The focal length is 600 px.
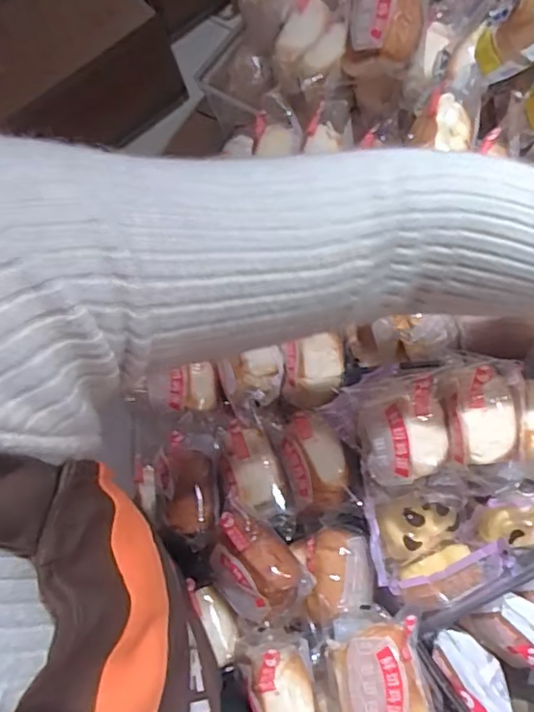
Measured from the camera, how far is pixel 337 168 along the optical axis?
33.7cm

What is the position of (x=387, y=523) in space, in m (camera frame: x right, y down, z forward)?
(0.113, 0.156, 0.525)

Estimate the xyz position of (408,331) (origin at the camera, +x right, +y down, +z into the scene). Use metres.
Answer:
(0.139, -0.021, 0.564)

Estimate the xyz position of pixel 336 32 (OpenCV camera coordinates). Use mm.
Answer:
(83, -338, 688)

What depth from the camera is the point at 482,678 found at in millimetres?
473

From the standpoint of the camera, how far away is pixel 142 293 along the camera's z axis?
0.264 metres

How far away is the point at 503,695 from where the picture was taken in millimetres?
479

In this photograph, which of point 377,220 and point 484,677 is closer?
point 377,220

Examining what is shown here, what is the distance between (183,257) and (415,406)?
26.7 centimetres

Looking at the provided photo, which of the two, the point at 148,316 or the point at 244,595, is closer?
the point at 148,316

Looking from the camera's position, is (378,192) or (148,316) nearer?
(148,316)

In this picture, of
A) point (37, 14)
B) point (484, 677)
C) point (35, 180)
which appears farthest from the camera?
point (37, 14)

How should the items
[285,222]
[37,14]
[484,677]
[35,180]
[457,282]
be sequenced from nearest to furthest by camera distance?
[35,180], [285,222], [457,282], [484,677], [37,14]

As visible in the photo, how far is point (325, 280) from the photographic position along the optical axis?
0.320 meters

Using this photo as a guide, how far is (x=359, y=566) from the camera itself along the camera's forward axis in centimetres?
52.5

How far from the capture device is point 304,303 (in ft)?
1.050

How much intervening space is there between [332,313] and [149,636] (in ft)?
0.638

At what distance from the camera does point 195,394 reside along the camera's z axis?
2.051 ft

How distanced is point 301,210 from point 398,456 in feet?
0.795

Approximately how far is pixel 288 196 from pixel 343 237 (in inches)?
1.34

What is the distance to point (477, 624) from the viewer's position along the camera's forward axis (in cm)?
52.7

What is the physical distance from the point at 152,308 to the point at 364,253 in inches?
4.84

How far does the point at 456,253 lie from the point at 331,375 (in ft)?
0.858
